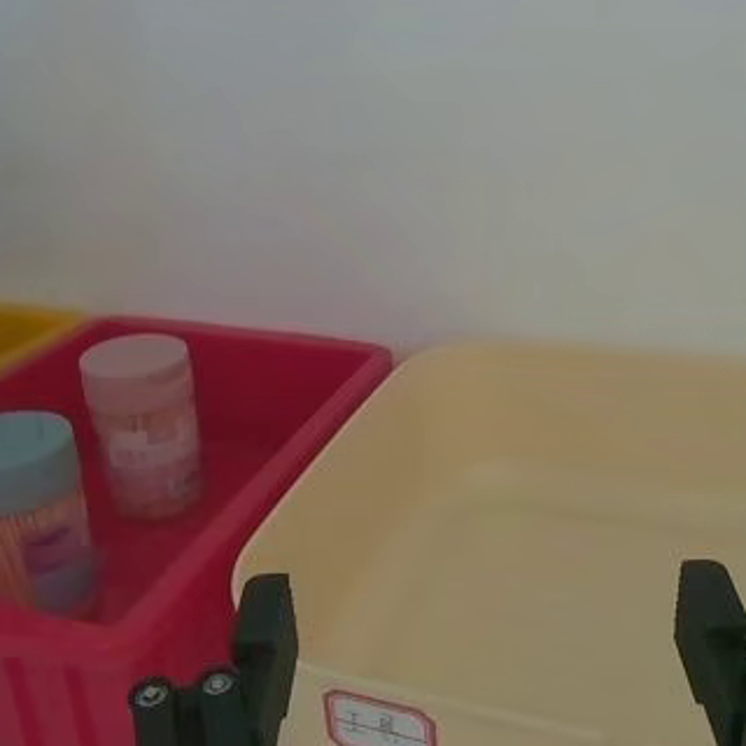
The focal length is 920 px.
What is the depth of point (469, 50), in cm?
40.9
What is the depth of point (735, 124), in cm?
39.2
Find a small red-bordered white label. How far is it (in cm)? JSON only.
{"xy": [369, 728], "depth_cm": 23.6}
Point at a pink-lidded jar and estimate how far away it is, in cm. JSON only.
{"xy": [136, 374], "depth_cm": 40.9}
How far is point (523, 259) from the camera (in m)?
0.44
